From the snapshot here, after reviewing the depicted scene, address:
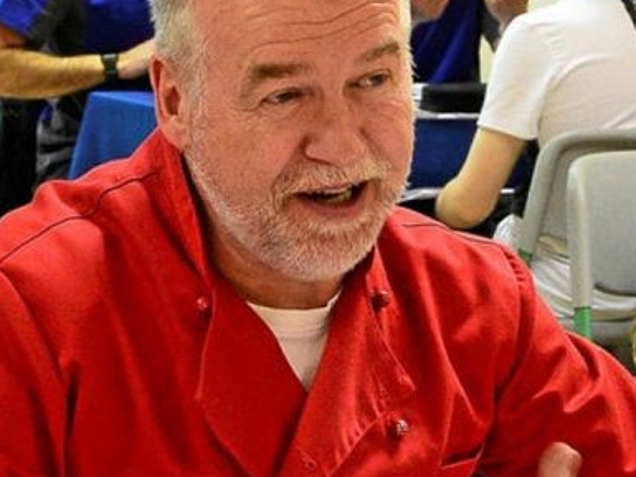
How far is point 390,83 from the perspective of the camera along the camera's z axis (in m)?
1.93

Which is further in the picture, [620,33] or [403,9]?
[620,33]

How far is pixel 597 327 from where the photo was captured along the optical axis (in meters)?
4.04

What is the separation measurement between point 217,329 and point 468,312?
28 centimetres

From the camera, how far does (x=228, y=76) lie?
6.22 ft

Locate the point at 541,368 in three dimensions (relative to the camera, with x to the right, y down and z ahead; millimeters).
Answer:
(212, 124, 1994)

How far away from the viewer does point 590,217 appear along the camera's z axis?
3.88 m

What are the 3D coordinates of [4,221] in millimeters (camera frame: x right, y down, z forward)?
(-281, -15, 1857)

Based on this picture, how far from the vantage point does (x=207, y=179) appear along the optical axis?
1882mm

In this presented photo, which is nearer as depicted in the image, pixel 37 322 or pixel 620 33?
pixel 37 322

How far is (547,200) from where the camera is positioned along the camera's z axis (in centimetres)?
412

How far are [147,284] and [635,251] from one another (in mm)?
2272

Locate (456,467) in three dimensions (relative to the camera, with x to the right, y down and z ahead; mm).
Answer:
(128, 213, 1931)

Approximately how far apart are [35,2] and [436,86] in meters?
1.02

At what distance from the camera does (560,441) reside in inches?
78.3

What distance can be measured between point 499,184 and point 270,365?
8.86 feet

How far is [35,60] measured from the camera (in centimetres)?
510

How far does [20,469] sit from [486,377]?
1.56 feet

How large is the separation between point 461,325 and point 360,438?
0.18 meters

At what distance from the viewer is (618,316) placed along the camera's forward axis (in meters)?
4.05
